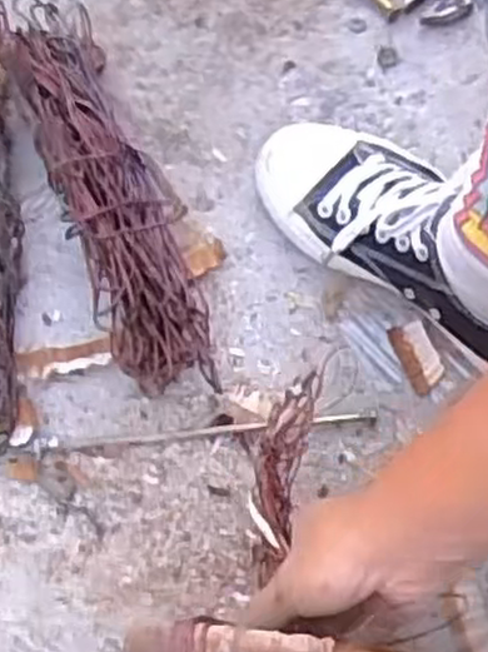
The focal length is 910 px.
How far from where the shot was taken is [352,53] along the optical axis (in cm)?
71.3

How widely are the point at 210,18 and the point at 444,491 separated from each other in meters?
0.490

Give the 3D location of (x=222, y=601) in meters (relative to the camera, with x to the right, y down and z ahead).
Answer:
(-0.014, 0.169, 0.550)

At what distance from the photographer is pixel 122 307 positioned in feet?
1.862

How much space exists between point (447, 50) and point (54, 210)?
31.9 centimetres

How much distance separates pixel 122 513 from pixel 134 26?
38.2 centimetres

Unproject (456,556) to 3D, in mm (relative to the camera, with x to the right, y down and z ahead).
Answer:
(90, 98, 387)

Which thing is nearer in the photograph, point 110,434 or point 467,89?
point 110,434

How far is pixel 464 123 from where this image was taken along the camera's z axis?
68.5cm

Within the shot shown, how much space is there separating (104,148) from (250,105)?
14.7 centimetres

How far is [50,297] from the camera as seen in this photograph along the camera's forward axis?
625 millimetres

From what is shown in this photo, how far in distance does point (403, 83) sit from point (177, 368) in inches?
11.20

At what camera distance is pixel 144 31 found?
721 millimetres

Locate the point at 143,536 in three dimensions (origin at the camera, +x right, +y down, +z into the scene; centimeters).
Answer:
(-6.4, 13.3, 56.6)

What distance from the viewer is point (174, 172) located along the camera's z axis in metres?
0.666

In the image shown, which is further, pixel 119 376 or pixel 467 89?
pixel 467 89

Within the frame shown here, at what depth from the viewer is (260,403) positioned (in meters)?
0.596

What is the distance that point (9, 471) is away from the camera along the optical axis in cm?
58.1

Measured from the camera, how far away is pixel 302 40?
718 mm

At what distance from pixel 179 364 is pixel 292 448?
126mm
